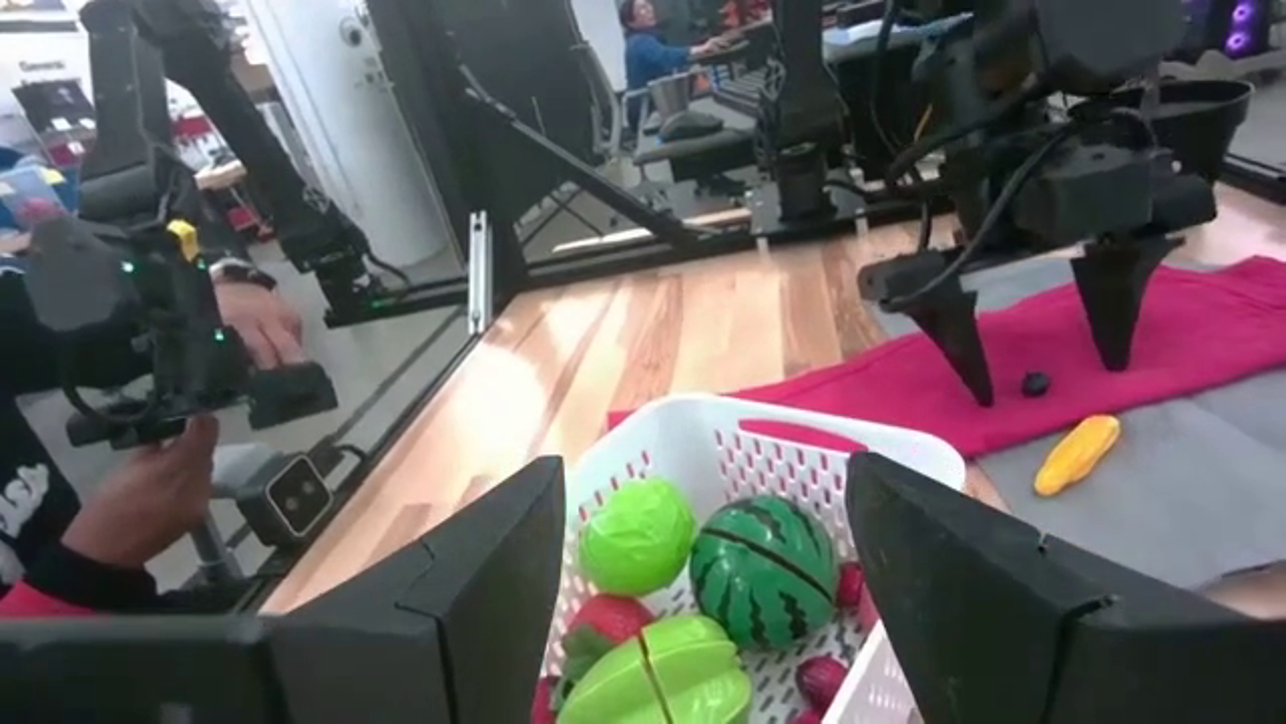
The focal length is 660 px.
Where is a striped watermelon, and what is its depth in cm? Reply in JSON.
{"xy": [764, 564], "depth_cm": 25.4}
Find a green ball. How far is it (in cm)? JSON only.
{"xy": [639, 541], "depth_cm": 26.4}
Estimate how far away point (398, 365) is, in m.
0.69
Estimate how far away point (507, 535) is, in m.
0.08
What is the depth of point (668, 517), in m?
0.27
